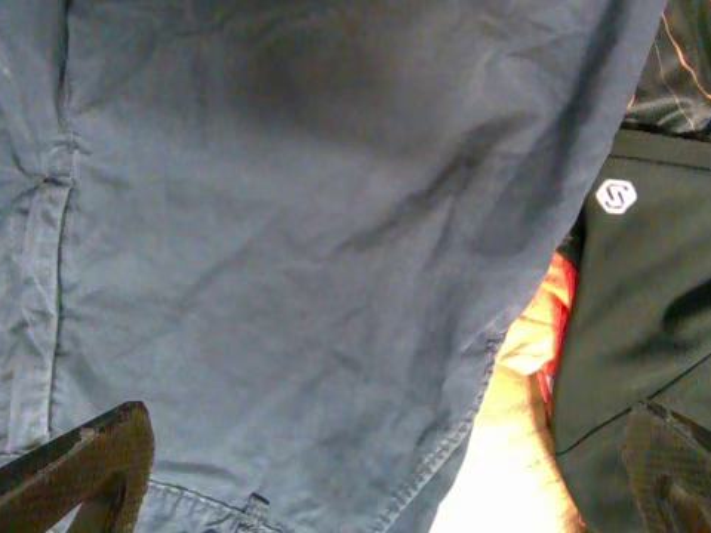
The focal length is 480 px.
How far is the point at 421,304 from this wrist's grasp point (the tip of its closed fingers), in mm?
177

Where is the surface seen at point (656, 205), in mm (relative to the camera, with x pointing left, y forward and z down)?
(-148, 226, -30)

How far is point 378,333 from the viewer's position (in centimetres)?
26.9

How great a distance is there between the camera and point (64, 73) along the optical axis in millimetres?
250

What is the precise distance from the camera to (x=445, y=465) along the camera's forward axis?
10.89 inches

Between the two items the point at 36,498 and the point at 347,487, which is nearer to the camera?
the point at 36,498

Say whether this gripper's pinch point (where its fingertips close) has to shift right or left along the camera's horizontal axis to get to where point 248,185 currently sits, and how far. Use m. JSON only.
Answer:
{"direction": "left", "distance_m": 0.062}

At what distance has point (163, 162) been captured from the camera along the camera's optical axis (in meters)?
0.256

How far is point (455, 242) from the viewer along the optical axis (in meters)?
0.250

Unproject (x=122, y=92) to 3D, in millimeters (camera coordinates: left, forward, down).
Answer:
(119, 252, -89)

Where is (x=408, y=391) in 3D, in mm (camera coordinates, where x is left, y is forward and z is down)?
(-30, 272, 71)

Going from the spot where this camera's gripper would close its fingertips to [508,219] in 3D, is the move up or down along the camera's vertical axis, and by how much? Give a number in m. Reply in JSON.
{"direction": "up", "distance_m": 0.058}

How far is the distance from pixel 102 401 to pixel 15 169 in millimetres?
127

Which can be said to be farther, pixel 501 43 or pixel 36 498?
pixel 501 43

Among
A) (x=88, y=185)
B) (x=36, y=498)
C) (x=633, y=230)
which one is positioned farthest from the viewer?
(x=88, y=185)

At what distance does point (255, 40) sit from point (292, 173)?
7.1 cm

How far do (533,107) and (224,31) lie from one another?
0.163 m

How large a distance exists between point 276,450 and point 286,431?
0.040 feet

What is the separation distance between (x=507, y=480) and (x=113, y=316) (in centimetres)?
24.0

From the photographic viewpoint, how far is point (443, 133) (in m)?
0.249

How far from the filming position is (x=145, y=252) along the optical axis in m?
0.258

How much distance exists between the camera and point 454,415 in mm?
275

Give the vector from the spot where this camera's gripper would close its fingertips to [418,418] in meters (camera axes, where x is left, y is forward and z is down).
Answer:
(-0.031, 0.179, 0.052)

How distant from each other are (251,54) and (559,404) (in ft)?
0.812

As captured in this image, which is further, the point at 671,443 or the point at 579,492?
the point at 579,492

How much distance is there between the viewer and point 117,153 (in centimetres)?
25.4

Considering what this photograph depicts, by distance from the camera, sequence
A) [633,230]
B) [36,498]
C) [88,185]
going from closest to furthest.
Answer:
[36,498] → [633,230] → [88,185]
